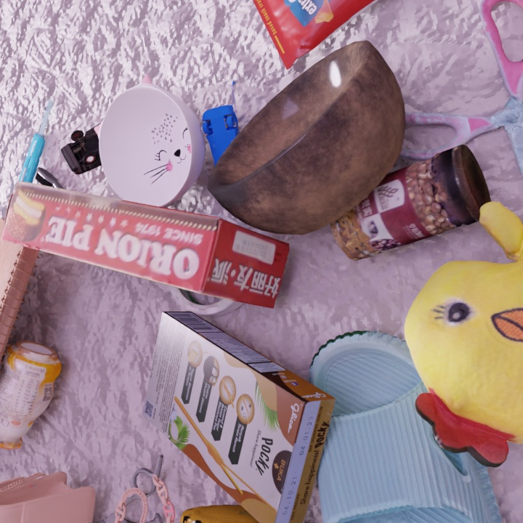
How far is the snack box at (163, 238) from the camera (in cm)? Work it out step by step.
Edges: (7, 209), (283, 272)
True size: about 24.7 cm
Size in pixels = sqrt((283 - 7)^2 + (272 - 209)^2) = 283 px
Focal length: about 670 px
Depth = focal length * true size / size in pixels = 670 * 24.7 / 283 = 58.5 cm
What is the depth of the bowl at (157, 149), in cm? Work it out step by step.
Edges: (147, 77), (147, 205)
True size: about 12.3 cm
Size in pixels = 205 - 77 = 128 px
Depth = focal length * true size / size in pixels = 670 * 12.3 / 128 = 64.4 cm
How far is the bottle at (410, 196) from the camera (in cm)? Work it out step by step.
Edges: (331, 229), (485, 178)
True size: about 12.1 cm
Size in pixels = sqrt((485 - 331)^2 + (229 - 178)^2) = 162 px
Depth = focal length * true size / size in pixels = 670 * 12.1 / 162 = 50.0 cm
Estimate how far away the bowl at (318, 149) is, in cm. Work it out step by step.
Edges: (229, 213), (395, 75)
True size: about 16.5 cm
Size in pixels = sqrt((395 - 229)^2 + (213 - 75)^2) = 216 px
Depth = focal length * true size / size in pixels = 670 * 16.5 / 216 = 51.2 cm
